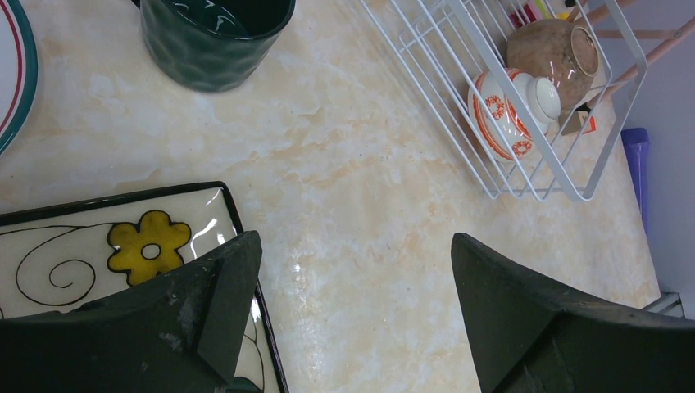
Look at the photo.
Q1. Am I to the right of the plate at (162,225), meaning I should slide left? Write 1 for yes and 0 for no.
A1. 1

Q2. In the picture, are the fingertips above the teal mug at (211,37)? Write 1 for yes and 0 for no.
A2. 0

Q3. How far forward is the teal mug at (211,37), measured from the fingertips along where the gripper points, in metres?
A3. 0.116 metres

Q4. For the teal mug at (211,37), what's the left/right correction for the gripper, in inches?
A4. left by 3.2 inches

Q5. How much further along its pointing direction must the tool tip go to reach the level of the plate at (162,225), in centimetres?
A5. 5.2 centimetres

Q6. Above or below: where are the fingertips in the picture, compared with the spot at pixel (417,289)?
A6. above

